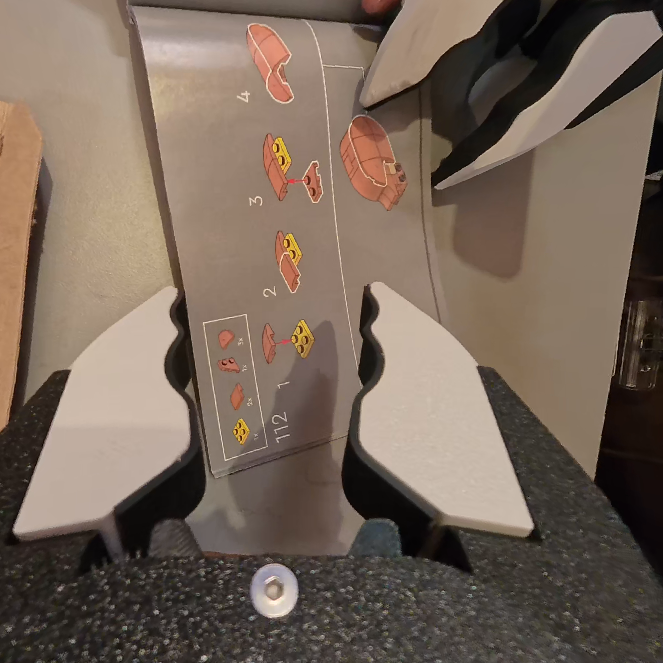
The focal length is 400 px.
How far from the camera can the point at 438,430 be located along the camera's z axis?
0.261 feet

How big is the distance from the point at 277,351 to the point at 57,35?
0.484 feet

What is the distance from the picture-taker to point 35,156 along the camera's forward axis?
0.113 metres

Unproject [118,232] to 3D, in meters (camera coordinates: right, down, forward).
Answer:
(-0.082, -0.037, 0.141)

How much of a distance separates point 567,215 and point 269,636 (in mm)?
274

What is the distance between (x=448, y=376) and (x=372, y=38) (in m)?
0.166

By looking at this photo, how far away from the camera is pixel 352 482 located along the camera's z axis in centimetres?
7.8

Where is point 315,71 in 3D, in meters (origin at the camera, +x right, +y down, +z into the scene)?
(-0.008, -0.108, 0.165)

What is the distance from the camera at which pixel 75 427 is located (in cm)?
7.1

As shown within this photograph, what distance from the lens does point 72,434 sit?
70 mm

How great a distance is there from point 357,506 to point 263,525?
0.327 ft

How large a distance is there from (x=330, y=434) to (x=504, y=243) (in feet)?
0.468

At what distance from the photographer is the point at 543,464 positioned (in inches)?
2.99

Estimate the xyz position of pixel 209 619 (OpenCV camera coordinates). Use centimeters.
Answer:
(-1.5, 3.4, 4.7)

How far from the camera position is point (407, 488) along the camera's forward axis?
69 millimetres

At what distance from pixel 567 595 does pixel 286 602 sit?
3.7 centimetres

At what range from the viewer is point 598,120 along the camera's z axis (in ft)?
0.900

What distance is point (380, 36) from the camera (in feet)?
0.600
